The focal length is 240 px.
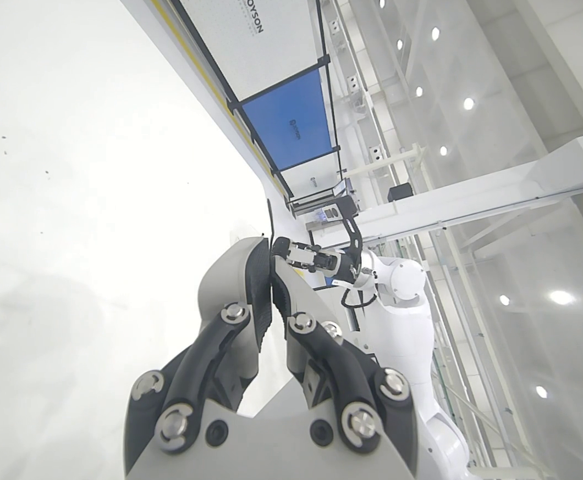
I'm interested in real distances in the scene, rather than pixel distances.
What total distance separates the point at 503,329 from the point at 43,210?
5.021 m

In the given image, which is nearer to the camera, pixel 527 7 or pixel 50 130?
pixel 50 130

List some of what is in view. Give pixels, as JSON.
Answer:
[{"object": "thin black zip tie", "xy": [272, 226]}]

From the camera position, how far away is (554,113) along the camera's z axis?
2664 millimetres

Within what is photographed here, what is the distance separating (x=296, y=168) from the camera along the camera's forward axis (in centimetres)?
308.7

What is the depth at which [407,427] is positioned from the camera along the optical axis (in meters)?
0.065

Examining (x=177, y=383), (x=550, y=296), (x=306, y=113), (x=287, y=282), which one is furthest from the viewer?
(x=550, y=296)

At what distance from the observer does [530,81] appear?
9.184ft

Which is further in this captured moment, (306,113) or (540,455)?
(540,455)

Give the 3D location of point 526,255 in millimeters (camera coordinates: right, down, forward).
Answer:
(2789, 199, 3283)

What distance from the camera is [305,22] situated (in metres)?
1.656

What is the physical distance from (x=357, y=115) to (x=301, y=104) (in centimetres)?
234.7

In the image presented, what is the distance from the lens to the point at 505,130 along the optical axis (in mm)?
3012

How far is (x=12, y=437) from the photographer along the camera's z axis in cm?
11.8

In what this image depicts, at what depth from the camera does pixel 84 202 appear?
0.638 ft

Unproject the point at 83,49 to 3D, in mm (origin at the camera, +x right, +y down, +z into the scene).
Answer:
(-205, -187, 223)

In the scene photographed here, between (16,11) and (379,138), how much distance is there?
452.0cm

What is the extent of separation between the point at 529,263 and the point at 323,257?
3.963m
